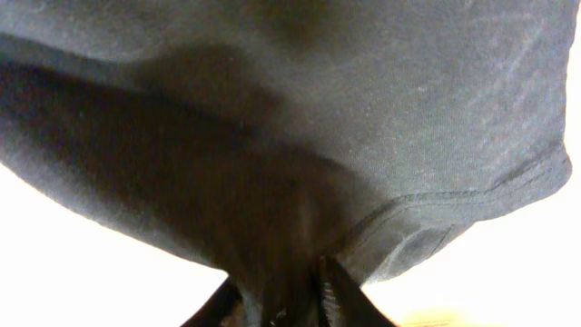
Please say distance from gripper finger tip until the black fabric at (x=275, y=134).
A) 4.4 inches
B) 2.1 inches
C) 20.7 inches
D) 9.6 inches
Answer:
B)
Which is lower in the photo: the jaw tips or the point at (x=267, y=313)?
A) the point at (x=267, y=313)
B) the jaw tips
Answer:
A)
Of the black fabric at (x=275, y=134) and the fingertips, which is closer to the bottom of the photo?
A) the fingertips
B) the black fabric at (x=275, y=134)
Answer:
A)
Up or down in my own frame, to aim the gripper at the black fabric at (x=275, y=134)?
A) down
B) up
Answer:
B)
